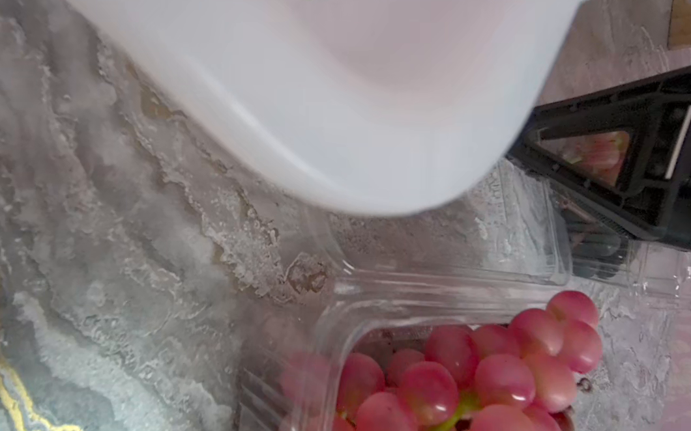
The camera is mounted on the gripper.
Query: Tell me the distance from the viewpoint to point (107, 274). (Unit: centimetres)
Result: 12.5 cm
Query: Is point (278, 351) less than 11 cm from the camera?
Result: no
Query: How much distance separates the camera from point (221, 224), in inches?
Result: 6.0 in
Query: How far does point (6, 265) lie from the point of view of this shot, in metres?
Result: 0.106 m
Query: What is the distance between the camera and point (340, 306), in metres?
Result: 0.197 m
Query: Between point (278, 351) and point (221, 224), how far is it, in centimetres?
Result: 5.6 cm
